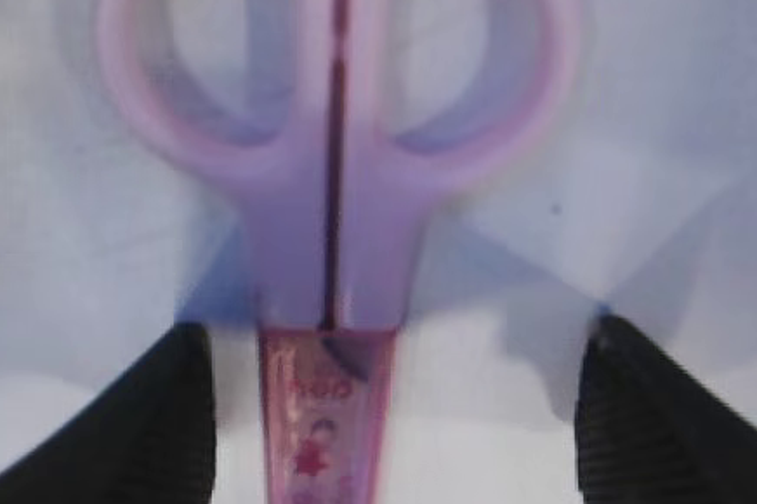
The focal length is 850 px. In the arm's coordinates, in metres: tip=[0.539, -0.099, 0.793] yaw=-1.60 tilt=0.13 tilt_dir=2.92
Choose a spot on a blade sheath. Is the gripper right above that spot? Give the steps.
Blade sheath: at (332, 459)
Spot straight below the gripper: (391, 344)
Offset right in the picture ≈ -0.009 m
Offset up in the picture ≈ -0.012 m
Picture right, in the arm's axes = (cos(yaw), sin(yaw)) = (cos(-1.60), sin(-1.60)) = (-0.029, -1.000)
Picture up, in the arm's axes = (-sin(yaw), cos(yaw)) = (1.000, -0.029)
Move = offset right × picture right + offset up × picture up = -0.009 × (-0.029, -1.000) + (-0.012) × (1.000, -0.029) = (-0.012, 0.009) m
Goal = tip + move = (0.539, -0.099) + (-0.012, 0.009) = (0.527, -0.090) m
Distance to move = √((-0.012)² + 0.009²) = 0.015 m
Lined up (within 0.02 m)? 0.015 < 0.02, so yes
